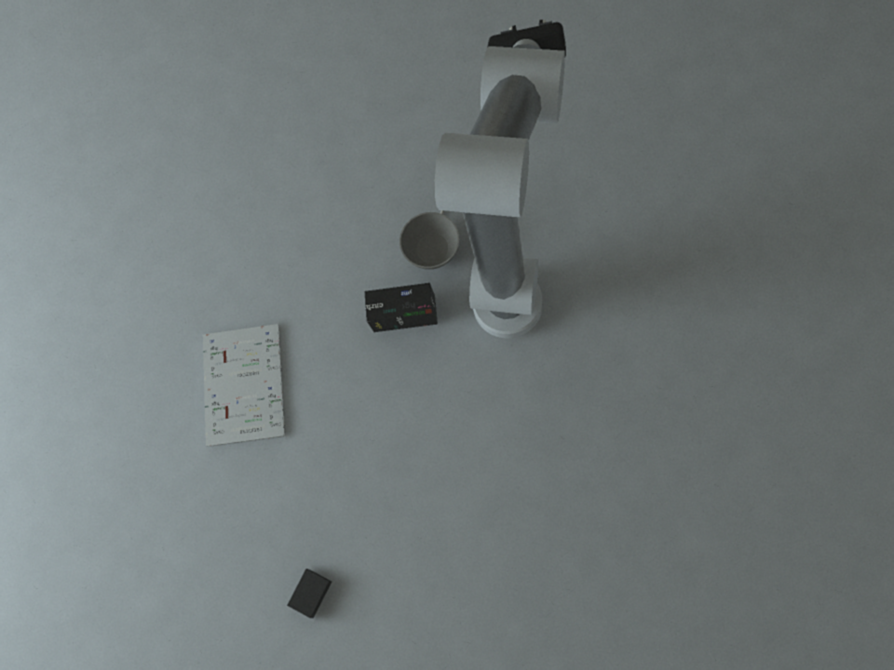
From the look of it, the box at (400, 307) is 1.72 meters from the camera.
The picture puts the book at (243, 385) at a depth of 1.78 meters.
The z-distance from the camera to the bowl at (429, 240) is 1.82 meters.
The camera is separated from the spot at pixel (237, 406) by 1.76 meters.
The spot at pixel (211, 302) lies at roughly 1.85 meters from the camera.
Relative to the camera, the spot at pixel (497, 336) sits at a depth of 1.74 meters.
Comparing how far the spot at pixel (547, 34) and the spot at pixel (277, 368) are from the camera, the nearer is the spot at pixel (547, 34).
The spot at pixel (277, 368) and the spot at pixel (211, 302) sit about 0.21 meters from each other.
